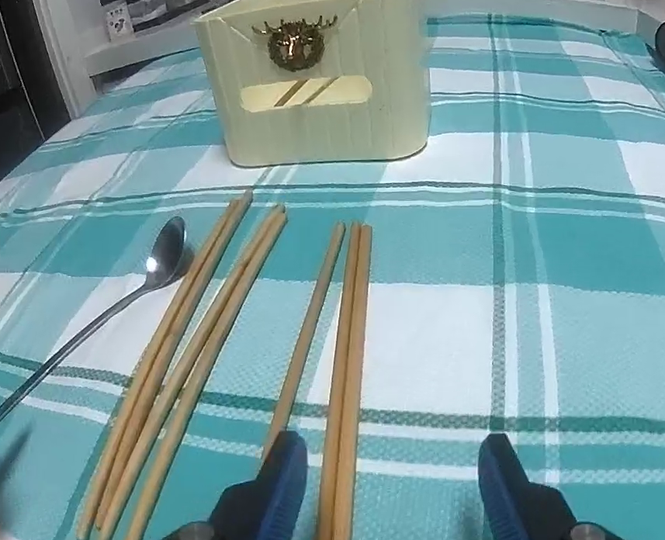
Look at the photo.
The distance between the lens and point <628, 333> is 19 centimetres.
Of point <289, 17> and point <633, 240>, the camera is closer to point <633, 240>.
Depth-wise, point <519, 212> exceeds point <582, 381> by 10 centimetres.
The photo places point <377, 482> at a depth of 16 centimetres.
